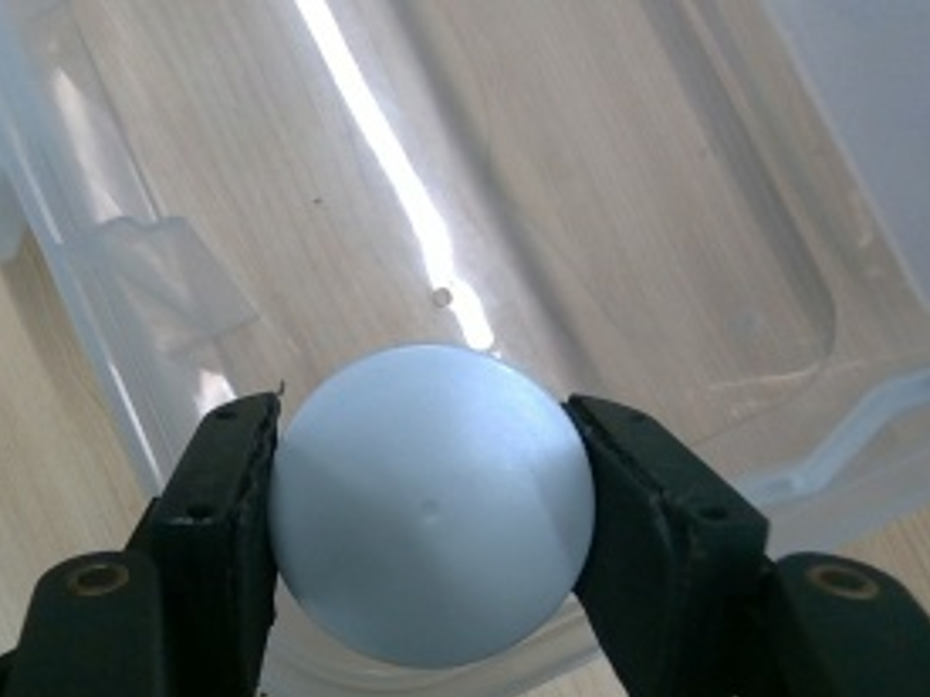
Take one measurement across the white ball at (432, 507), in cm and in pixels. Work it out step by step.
Physical size ≈ 3.9 cm
Edges: (432, 346), (432, 668)
Apparent size = 668 - 346 = 322 px
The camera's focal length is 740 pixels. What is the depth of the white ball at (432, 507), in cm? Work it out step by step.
Distance from the camera = focal length * physical size / apparent size = 740 * 3.9 / 322 = 9.0 cm
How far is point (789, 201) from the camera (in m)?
0.224
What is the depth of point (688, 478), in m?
0.078
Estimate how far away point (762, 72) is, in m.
0.227
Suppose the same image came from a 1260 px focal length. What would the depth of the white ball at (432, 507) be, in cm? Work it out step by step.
Distance from the camera = focal length * physical size / apparent size = 1260 * 3.9 / 322 = 15.3 cm
